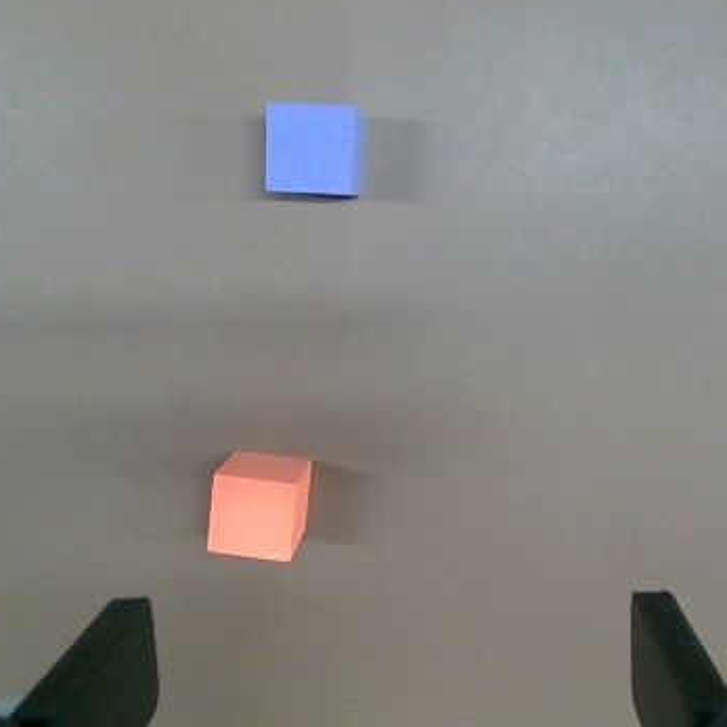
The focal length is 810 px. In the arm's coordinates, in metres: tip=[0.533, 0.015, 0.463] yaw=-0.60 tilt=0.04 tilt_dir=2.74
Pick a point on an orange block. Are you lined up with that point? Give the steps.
Orange block: at (260, 505)
Spot straight below the gripper: (452, 316)
Gap right in the picture ~ -0.137 m
Gap up in the picture ~ -0.129 m
Picture right, in the arm's axes = (cos(yaw), sin(yaw)) = (cos(-0.60), sin(-0.60)) = (0.825, -0.565)
Picture up, in the arm's axes = (-sin(yaw), cos(yaw)) = (0.565, 0.825)
Move = gap right * picture right + gap up * picture up = -0.137 * (0.825, -0.565) + (-0.129) * (0.565, 0.825) = (-0.186, -0.029) m
Target = tip + move = (0.533, 0.015) + (-0.186, -0.029) = (0.347, -0.014) m
Length of the move = sqrt((-0.186)**2 + (-0.029)**2) = 0.188 m
Lined up (within 0.02 m)? 0.188 >= 0.02, so no
